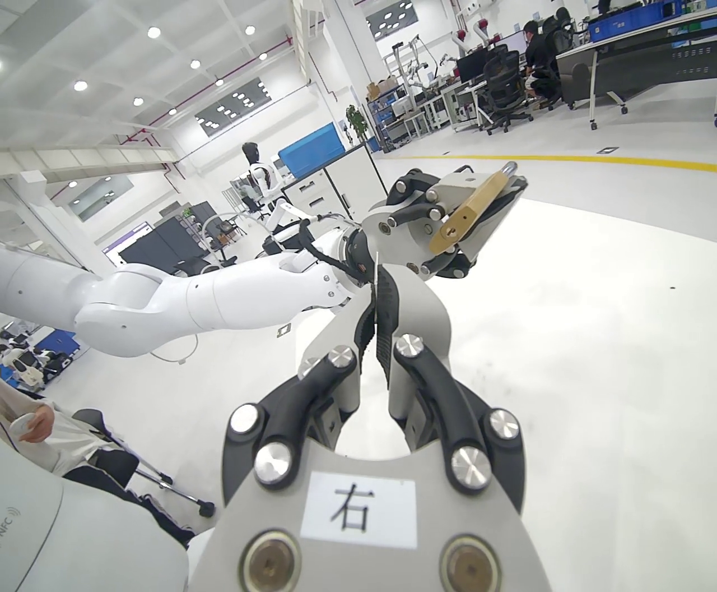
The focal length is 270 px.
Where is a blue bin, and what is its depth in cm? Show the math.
Position in the image: (307, 155)
Opposite edges: (287, 166), (339, 137)
Apparent size = √((339 − 287)² + (166 − 137)²) = 60 px
True size ≈ 49.5 cm
Depth = focal length × true size ÷ apparent size = 270 × 49.5 ÷ 60 = 222.8 cm
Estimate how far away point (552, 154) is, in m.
2.595
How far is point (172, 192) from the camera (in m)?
6.047
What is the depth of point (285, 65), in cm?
613.2
